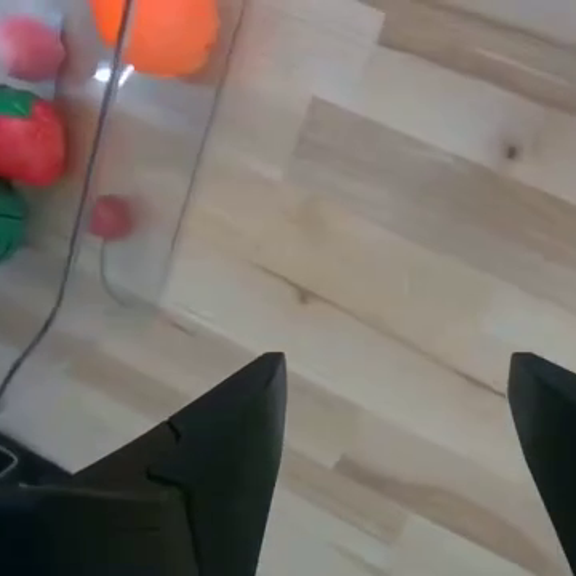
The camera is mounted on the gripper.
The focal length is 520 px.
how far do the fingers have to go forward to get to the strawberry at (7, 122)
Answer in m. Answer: approx. 0.149 metres
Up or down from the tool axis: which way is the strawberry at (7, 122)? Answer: up
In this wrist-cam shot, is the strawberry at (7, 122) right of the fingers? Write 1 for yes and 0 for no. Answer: 0
